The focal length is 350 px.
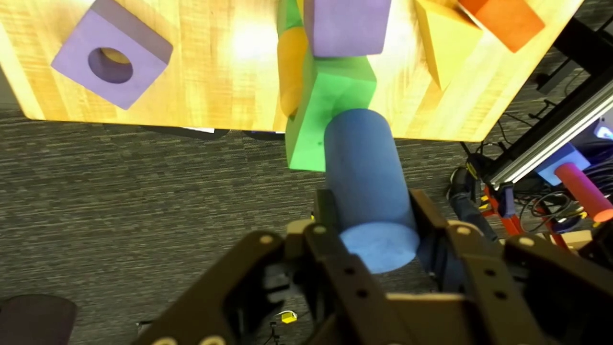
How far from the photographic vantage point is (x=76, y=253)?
2611mm

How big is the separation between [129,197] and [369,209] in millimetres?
2373

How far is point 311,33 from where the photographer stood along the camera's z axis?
176mm

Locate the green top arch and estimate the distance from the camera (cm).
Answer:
[347,76], 19.4 cm

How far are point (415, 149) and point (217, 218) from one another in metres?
1.410

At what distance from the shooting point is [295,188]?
7.550 feet

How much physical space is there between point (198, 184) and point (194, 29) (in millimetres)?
1920

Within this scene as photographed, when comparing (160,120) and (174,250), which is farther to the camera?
(174,250)

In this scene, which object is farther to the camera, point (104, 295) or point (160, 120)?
point (104, 295)

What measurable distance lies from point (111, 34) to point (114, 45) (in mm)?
10

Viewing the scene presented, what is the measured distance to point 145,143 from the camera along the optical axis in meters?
1.903

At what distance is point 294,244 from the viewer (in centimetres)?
12.3

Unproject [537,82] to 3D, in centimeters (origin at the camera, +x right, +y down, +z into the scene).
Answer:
(114.4, -44.7, 174.6)

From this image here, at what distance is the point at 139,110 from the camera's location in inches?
16.56

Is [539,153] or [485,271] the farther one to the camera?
[539,153]

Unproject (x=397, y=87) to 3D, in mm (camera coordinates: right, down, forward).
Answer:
(112, -105, 435)

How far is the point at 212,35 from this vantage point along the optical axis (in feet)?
1.195

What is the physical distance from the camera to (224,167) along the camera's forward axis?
2093 mm

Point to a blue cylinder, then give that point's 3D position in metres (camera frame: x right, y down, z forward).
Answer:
(367, 166), at (0.028, -0.003, 0.163)

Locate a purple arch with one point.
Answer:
(351, 26)
